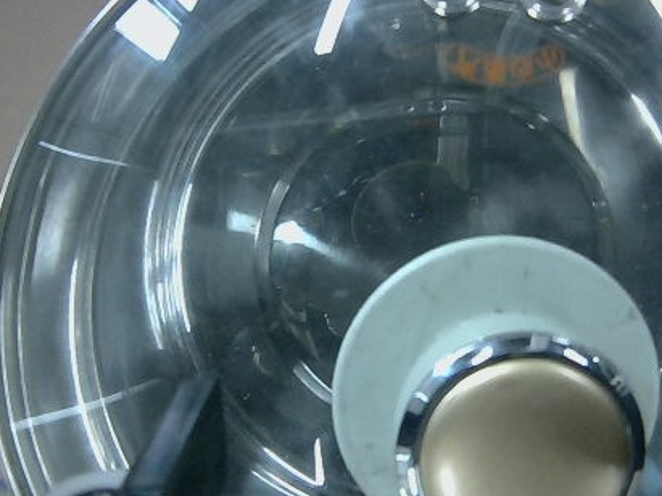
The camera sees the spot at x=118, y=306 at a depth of 8 in.
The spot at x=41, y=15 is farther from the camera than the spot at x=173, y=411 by 7 in.
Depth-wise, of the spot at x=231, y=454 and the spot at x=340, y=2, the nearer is the spot at x=340, y=2.
